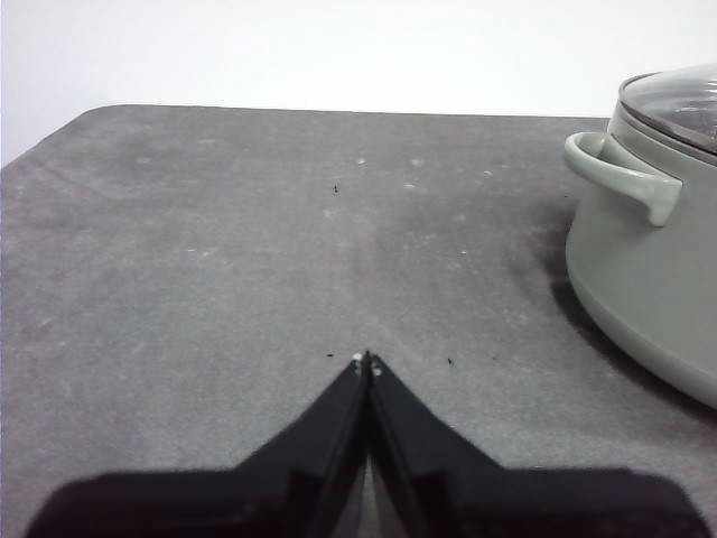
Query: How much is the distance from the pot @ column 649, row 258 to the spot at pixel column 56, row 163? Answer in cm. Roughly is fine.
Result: approx. 56 cm
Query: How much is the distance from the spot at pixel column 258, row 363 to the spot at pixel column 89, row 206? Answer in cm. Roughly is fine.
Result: approx. 27 cm
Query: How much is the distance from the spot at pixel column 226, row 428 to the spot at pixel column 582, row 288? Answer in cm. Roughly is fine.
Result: approx. 23 cm
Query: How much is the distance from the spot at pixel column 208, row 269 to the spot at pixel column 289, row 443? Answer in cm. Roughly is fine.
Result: approx. 32 cm
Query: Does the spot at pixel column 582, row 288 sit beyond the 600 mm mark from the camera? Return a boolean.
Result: false
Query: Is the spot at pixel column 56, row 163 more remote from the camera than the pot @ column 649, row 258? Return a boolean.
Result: true
